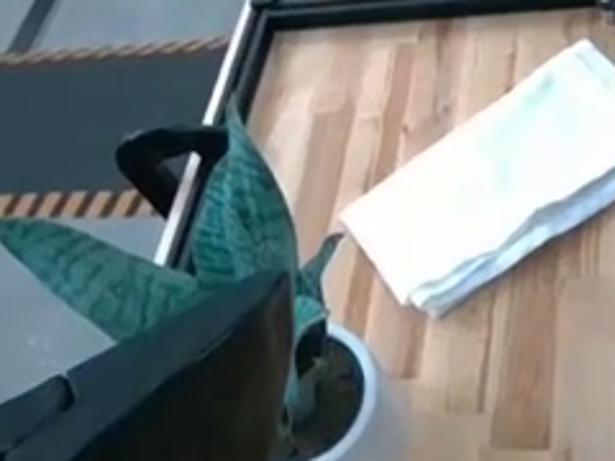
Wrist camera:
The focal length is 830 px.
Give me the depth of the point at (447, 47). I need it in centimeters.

70.6

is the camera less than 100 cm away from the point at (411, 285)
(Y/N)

Y

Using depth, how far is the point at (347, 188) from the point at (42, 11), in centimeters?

221.8

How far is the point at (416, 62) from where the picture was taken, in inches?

28.0

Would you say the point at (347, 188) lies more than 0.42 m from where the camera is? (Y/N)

Y

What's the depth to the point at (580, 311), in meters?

0.538

